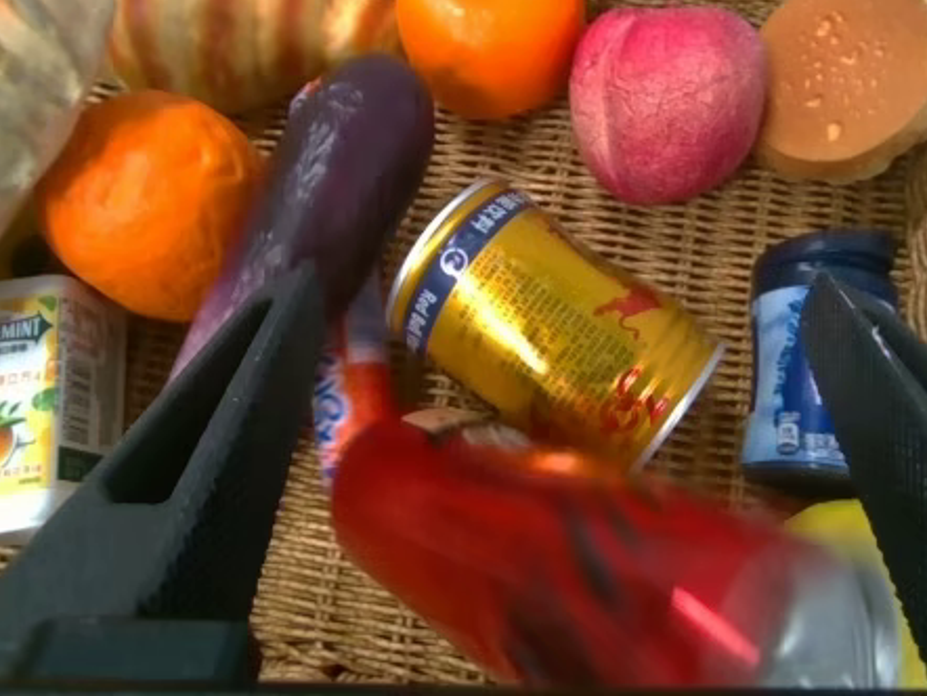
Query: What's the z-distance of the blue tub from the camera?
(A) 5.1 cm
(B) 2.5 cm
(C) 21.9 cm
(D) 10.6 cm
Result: (C)
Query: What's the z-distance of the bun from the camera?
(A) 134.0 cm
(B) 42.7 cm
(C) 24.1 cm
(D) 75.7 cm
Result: (C)
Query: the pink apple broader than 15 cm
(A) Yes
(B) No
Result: (B)
